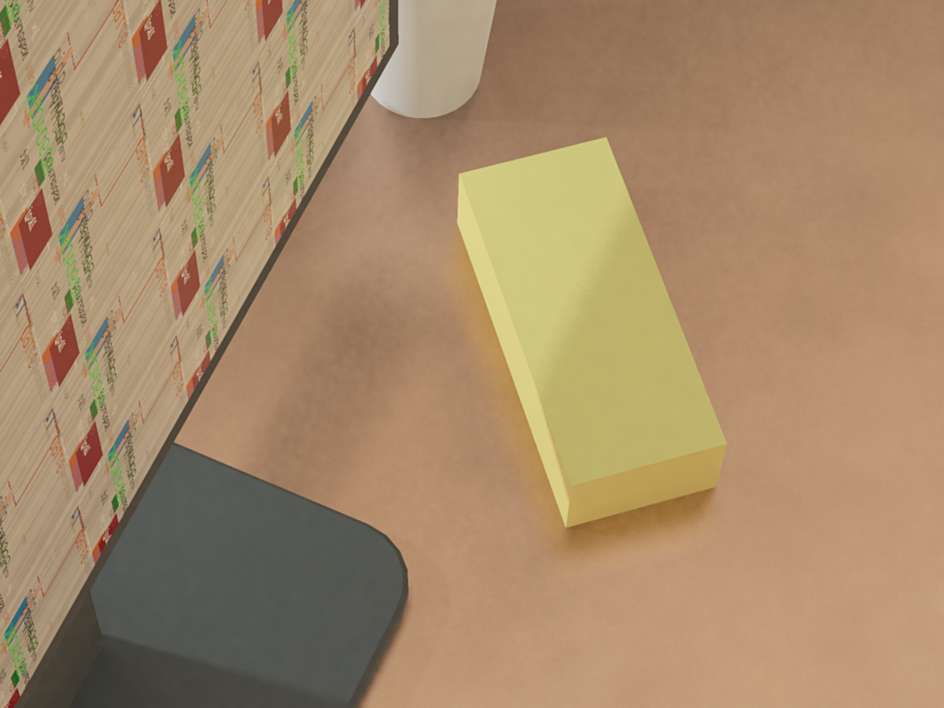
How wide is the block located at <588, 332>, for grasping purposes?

~2.6 inches

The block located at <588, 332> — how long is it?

~5.6 inches

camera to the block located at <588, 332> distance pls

~38.0 inches

